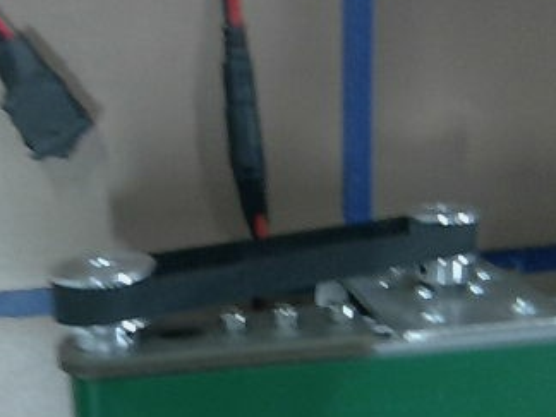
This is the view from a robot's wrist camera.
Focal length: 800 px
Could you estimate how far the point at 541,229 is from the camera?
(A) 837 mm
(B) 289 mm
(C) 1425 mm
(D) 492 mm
B
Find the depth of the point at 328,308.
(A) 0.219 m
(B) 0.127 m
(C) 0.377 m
A
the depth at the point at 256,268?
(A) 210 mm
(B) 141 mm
A
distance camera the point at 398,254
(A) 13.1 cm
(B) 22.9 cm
B
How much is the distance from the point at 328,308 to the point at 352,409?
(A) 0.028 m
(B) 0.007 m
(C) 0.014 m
A
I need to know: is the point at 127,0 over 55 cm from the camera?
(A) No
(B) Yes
A
